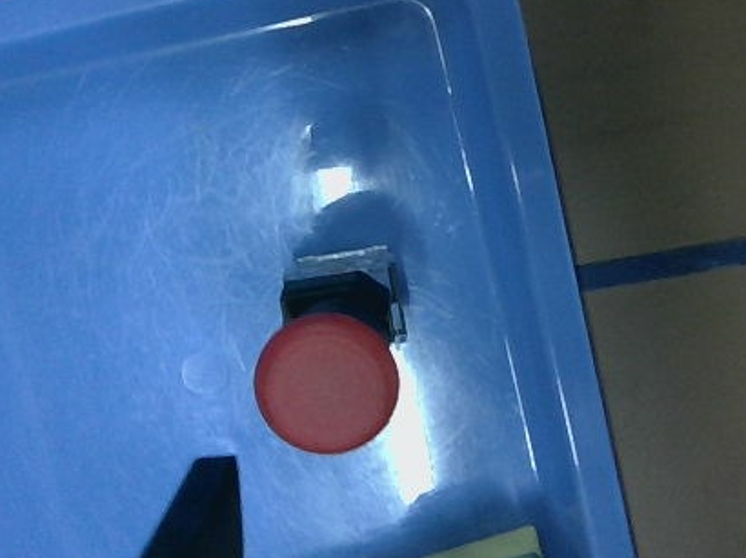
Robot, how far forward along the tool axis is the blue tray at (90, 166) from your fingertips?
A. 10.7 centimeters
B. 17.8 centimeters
A
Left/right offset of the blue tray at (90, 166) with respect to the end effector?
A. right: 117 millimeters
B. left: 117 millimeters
B
